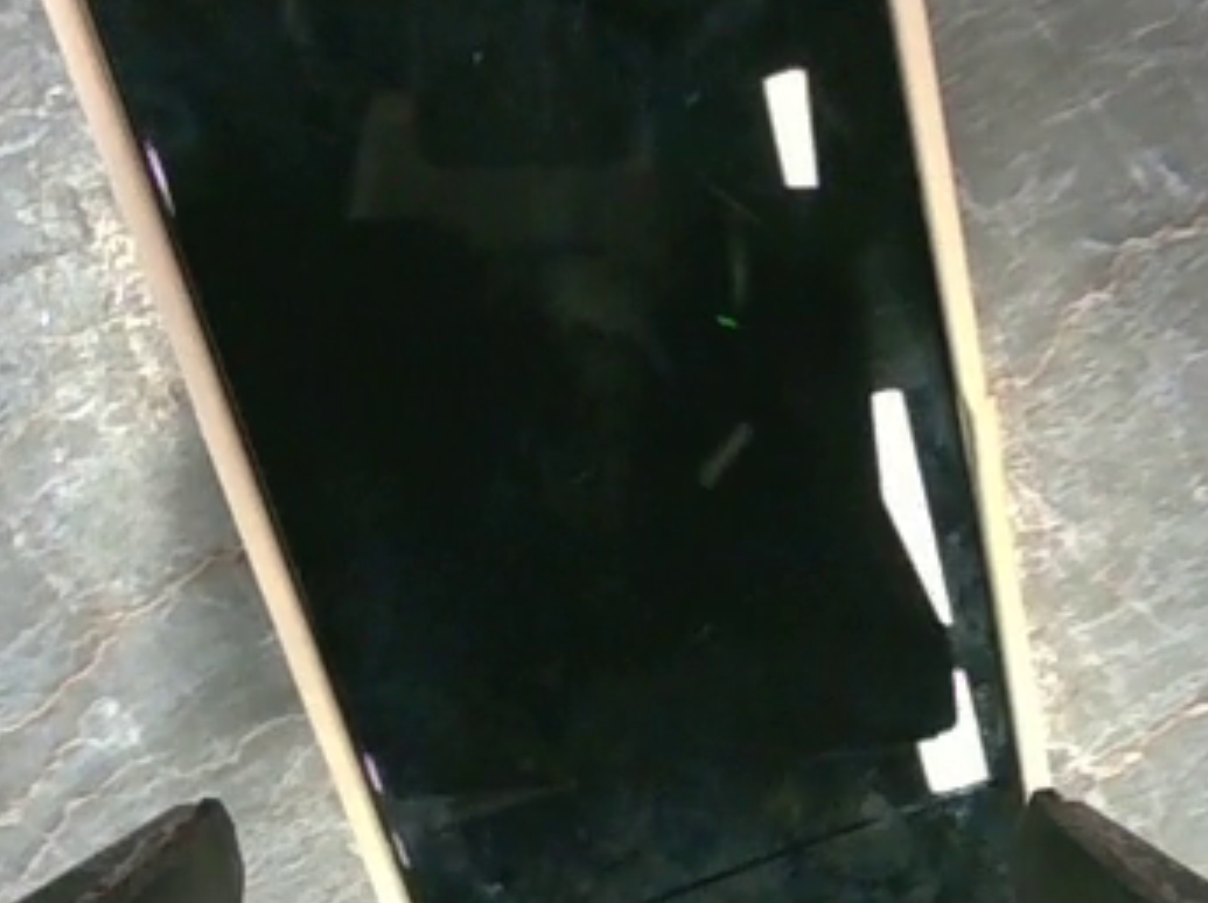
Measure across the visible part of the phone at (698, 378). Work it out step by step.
True size ≈ 7.5 cm
Opposite edges: (213, 461), (973, 332)
Size in pixels = √((973 - 213)² + (461 - 332)²) = 771 px
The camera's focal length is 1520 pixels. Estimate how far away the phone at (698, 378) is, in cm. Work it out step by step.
Distance from the camera = focal length · true size / size in pixels = 1520 · 7.5 / 771 = 14.8 cm
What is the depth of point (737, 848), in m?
0.168
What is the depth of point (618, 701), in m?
0.160
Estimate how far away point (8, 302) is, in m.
0.151
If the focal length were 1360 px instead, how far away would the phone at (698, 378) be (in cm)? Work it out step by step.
Distance from the camera = focal length · true size / size in pixels = 1360 · 7.5 / 771 = 13.2 cm
